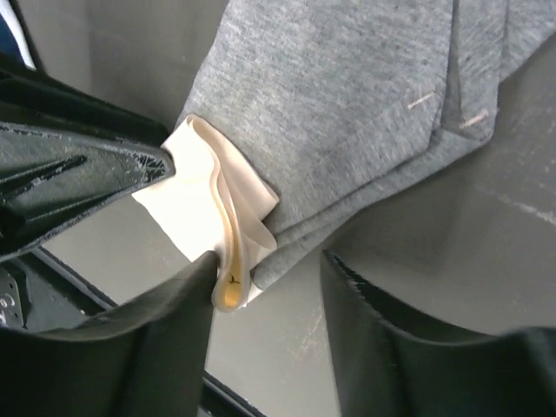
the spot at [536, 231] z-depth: 0.109 meters
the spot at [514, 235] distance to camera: 0.113 meters
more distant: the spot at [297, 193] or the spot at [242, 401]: the spot at [242, 401]
